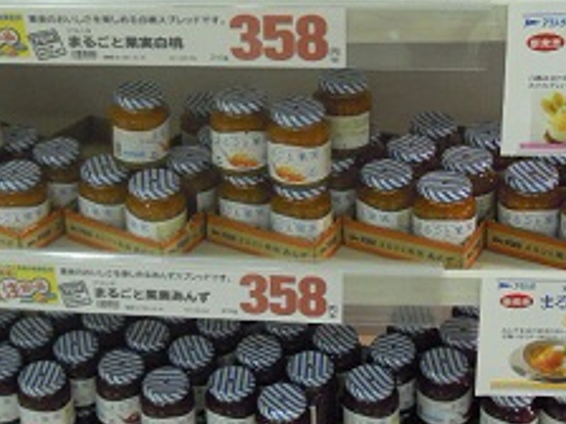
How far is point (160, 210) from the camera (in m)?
1.263
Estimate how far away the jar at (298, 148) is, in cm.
124.0
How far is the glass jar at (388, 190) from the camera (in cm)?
129.3
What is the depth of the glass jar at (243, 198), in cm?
132.3
